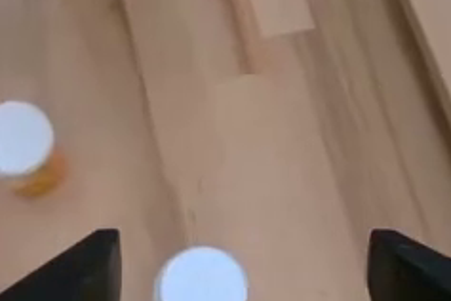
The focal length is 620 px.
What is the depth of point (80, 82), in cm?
44.1
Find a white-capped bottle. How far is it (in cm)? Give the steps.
Pixel: (202, 294)
Edges: (153, 296), (246, 296)
Size in the image = 246 - 153 = 93 px
Actual size: about 4.6 cm
Distance = focal length * actual size / size in the image = 620 * 4.6 / 93 = 30.7 cm
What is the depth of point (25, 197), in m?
0.409
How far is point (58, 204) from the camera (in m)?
0.411
